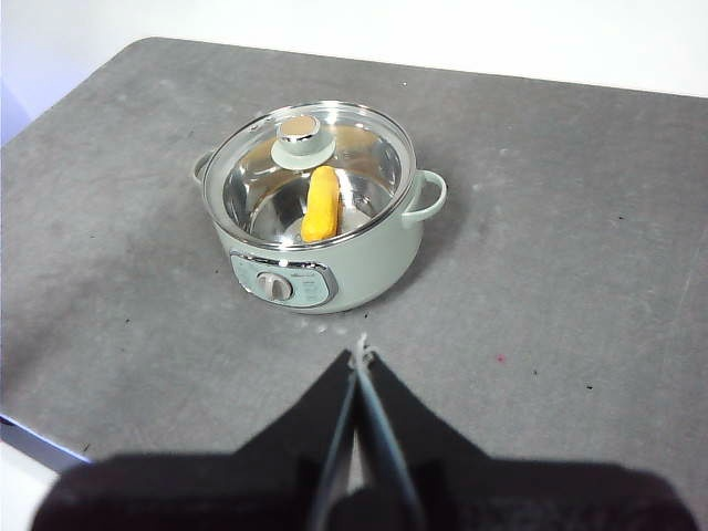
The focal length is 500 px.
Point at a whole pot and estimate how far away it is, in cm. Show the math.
Location: (254, 179)
Edges: (284, 107), (371, 298)
Apparent size = sqrt((371 - 284)**2 + (298 - 107)**2) = 210 px
True size ~ 26.3 cm
Depth = focal length * true size / apparent size = 500 * 26.3 / 210 = 62.6 cm
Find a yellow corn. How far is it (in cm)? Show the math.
Location: (321, 221)
Edges: (308, 203), (337, 205)
Apparent size = sqrt((337 - 308)**2 + (205 - 203)**2) = 29 px
True size ~ 3.6 cm
Depth = focal length * true size / apparent size = 500 * 3.6 / 29 = 62.1 cm
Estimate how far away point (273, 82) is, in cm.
90.9
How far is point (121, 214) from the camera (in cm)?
74.3
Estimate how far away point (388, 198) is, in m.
0.600
